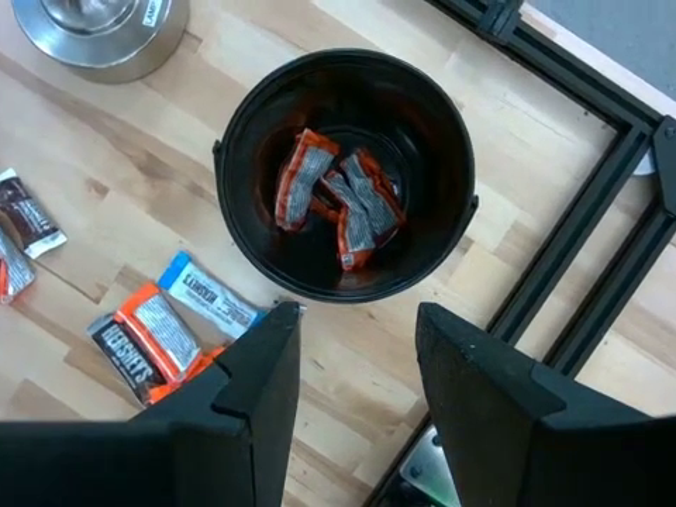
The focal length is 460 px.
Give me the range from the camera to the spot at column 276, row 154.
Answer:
14 in from the camera.
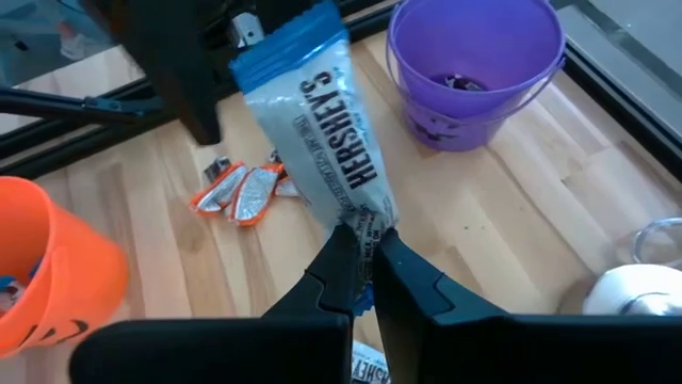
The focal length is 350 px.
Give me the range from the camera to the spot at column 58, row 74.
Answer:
20 in from the camera.
